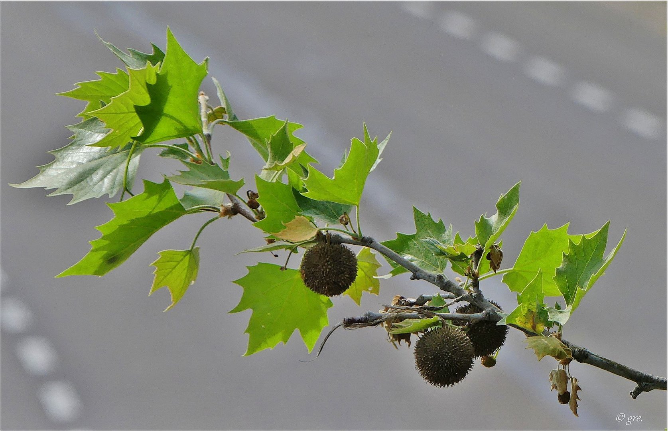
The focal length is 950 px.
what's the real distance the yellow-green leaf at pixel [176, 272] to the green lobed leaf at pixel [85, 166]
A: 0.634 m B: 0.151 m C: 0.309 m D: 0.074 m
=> D
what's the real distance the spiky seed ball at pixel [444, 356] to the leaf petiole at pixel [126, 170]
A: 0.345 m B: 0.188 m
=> B
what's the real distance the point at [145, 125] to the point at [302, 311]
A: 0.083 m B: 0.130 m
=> B
